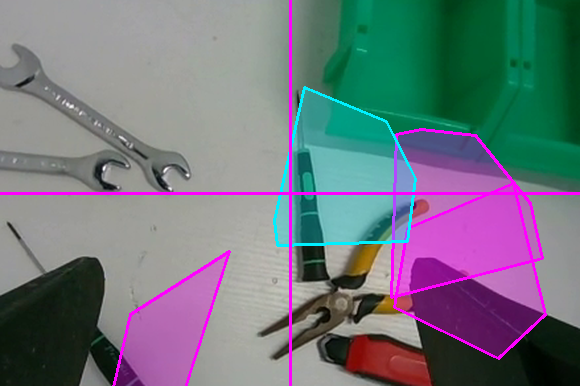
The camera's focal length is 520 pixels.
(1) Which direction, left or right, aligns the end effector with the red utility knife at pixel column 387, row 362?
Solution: right
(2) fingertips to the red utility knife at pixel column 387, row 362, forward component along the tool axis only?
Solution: 6.1 centimetres
